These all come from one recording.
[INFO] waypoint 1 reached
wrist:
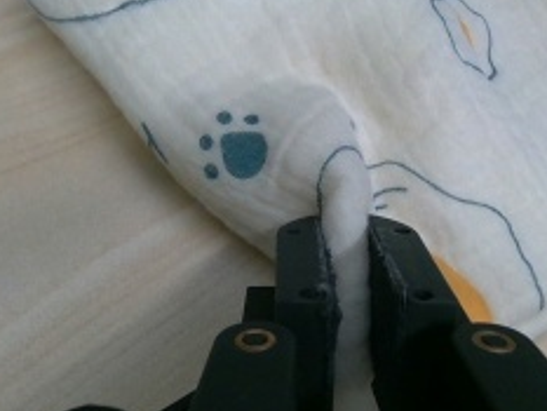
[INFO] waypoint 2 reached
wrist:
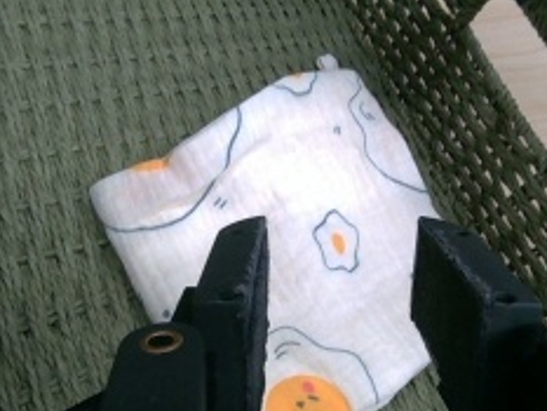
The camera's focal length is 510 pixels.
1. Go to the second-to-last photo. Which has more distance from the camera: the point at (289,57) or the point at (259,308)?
the point at (289,57)
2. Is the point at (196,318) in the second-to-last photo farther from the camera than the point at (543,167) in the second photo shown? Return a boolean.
false
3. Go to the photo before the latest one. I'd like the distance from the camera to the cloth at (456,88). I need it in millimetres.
approx. 105 mm
